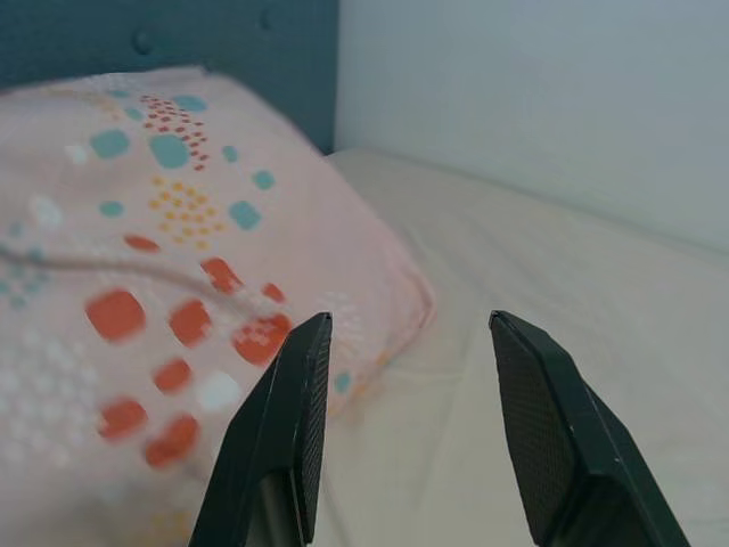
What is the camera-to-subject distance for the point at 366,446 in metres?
0.395

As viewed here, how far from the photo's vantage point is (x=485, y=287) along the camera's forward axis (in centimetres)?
61.9

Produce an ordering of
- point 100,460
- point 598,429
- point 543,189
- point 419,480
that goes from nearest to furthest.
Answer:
point 598,429 → point 100,460 → point 419,480 → point 543,189

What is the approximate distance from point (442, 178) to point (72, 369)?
29.04 inches

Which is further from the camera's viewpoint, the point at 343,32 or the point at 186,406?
the point at 343,32

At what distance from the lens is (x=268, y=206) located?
15.57 inches

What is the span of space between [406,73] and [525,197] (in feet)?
1.045

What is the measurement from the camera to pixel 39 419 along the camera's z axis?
21.9 centimetres

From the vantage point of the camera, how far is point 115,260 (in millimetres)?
285

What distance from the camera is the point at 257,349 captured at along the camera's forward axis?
0.307 metres

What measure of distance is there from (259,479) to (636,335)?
24.39 inches

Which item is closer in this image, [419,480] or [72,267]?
[72,267]

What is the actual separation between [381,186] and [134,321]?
1.982 feet

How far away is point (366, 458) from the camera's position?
384mm

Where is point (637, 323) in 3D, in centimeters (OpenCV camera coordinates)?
(35.4, 7.5, 59.1)

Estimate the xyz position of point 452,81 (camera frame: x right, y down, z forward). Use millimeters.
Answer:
(154, -329, 812)

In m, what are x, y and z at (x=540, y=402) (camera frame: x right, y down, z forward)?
(0.031, 0.025, 0.082)

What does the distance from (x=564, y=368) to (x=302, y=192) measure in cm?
37.8

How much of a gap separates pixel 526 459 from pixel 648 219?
858 mm

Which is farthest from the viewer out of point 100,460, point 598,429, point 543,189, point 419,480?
point 543,189

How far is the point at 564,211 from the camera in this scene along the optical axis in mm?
823

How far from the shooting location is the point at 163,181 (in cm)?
34.0
